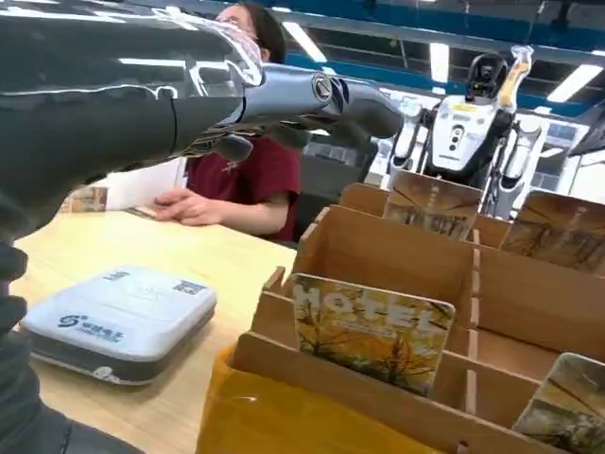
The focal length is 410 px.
Question: Is the gap between the camera and pixel (x=355, y=384) smaller than 81mm? Return a boolean.
Answer: false

Question: Is pixel (x=490, y=183) more than 5000mm from where the picture was taken? Return a boolean.
Answer: false

Question: Tell me the distance from the viewpoint to pixel (x=273, y=399). A rough figure will do. Reply in plain English.
Answer: The distance from the camera to pixel (x=273, y=399) comes out to 157mm.

Question: How far away from the viewer does pixel (x=434, y=369) sit? A rough figure will do. Reply in plain English.
Answer: The camera sees pixel (x=434, y=369) at a depth of 144mm.

Question: From where this photo was taken, how far away is pixel (x=425, y=135)? A rough figure will do. Reply in plain English.
Answer: From the viewpoint of this photo, pixel (x=425, y=135) is 2096mm away.

